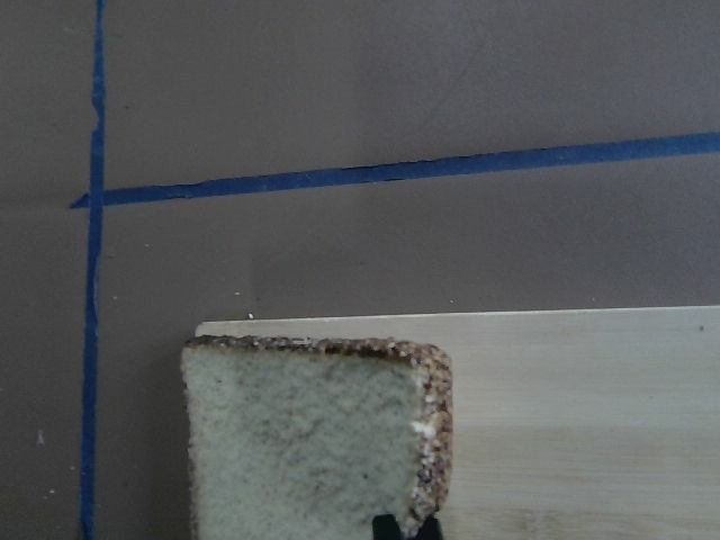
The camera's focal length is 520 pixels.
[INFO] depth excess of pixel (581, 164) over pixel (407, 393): 10.1 cm.
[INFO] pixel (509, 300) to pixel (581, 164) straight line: 8.1 cm.
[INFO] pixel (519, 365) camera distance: 25.5 cm.
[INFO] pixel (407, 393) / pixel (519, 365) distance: 10.3 cm.
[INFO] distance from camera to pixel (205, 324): 29.2 cm.
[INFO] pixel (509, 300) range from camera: 27.2 cm.
